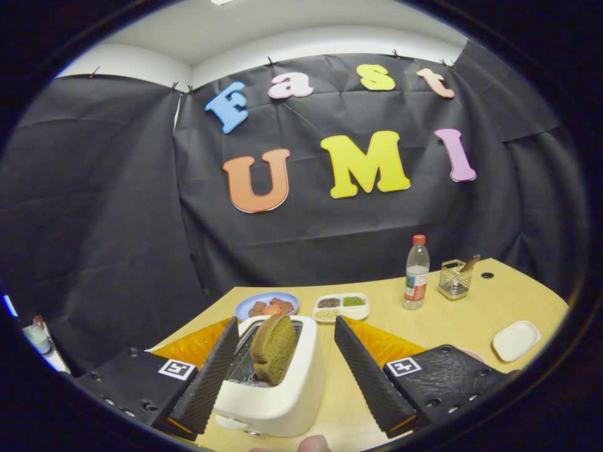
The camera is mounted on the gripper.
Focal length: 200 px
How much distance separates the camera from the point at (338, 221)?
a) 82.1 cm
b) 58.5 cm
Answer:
a
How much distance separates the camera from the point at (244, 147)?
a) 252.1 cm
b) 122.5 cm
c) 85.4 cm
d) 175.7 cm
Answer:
c
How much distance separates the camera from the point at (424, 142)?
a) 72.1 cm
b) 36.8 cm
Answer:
a
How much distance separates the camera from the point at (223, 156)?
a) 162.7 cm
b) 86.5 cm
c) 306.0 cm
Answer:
b
